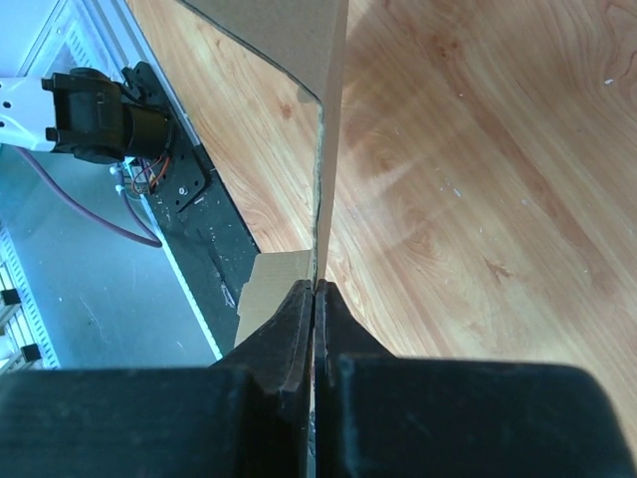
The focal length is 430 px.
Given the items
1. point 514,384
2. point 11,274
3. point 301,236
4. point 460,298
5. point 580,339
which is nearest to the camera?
point 514,384

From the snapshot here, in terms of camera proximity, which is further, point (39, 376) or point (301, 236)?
point (301, 236)

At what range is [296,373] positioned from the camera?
7.0 cm

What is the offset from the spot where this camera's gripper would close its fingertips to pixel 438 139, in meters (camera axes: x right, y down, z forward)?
(0.113, -0.104, 0.226)

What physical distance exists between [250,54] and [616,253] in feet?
1.306

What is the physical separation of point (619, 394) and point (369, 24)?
37.4cm

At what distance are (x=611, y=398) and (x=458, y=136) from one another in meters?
0.237

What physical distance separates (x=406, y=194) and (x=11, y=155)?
0.719 meters

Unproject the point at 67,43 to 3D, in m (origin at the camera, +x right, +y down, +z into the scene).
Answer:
(-0.383, -0.298, 0.638)

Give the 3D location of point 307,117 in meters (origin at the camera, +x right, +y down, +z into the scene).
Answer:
(-0.012, -0.126, 0.440)

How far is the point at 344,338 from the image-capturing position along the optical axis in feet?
0.295

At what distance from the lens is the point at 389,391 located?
3.2 centimetres

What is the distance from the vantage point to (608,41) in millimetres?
310

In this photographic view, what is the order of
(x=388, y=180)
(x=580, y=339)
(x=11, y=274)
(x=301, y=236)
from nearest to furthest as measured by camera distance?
(x=580, y=339)
(x=388, y=180)
(x=301, y=236)
(x=11, y=274)

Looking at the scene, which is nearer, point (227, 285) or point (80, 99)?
point (80, 99)

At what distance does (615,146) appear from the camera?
0.312 meters

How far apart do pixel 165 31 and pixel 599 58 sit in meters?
0.476

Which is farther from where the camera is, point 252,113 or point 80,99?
point 252,113

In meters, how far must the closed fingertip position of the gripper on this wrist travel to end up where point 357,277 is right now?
0.279

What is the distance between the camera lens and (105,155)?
1.461 feet

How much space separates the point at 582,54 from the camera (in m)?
0.318

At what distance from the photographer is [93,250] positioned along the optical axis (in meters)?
0.635

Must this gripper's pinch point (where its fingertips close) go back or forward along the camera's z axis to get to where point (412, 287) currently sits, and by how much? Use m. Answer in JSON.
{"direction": "forward", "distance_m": 0.247}

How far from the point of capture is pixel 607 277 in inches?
12.61

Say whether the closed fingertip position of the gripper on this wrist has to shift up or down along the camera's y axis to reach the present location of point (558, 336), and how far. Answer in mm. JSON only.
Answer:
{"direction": "down", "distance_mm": 60}

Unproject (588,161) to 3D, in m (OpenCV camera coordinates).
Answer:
(0.203, -0.058, 0.321)

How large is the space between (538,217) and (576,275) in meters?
0.052
